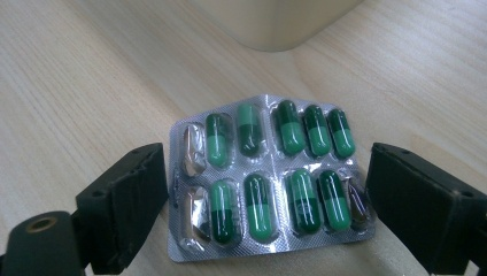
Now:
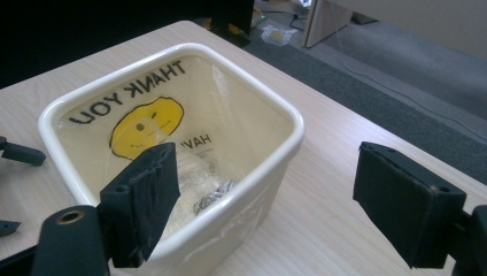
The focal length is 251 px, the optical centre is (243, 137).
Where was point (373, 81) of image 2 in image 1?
out of view
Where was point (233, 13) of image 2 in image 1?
out of view
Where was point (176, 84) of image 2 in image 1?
out of view
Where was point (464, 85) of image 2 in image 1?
out of view
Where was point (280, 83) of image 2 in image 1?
out of view
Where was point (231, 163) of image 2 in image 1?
out of view
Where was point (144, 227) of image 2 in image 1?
on the gripper
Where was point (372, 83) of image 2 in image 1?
out of view
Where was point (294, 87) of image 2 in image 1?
out of view
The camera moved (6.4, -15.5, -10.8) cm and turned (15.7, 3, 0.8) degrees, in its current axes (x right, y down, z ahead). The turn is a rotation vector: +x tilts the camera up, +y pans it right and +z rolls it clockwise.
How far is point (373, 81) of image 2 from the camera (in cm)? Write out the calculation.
In image 1: out of view, so can't triangulate
Depth by eye ≈ 150.5 cm
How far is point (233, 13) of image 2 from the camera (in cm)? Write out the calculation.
In image 1: out of view, so can't triangulate
Depth by eye ≈ 156.9 cm
